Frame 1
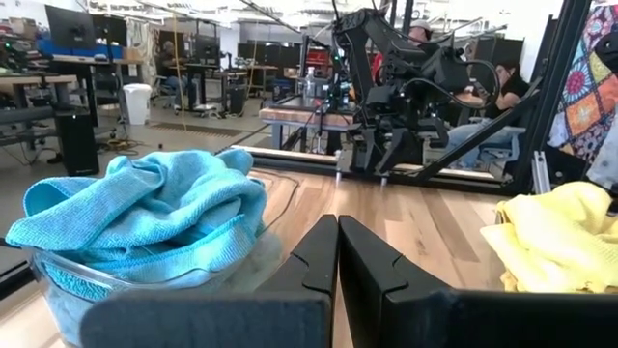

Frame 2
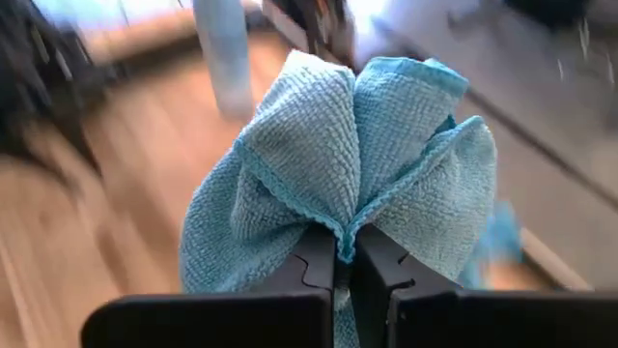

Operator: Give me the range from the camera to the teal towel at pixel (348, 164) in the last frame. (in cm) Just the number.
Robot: 9.4
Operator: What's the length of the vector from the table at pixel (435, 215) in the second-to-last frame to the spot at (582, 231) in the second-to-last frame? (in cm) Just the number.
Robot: 35.3
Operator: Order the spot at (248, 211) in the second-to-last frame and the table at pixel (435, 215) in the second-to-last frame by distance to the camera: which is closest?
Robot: spot at (248, 211) in the second-to-last frame
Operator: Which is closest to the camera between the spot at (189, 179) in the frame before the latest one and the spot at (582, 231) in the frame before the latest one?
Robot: spot at (582, 231) in the frame before the latest one
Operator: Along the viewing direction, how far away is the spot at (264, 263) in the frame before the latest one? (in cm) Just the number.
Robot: 39.0
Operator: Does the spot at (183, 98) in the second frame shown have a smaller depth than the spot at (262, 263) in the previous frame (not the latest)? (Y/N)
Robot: N
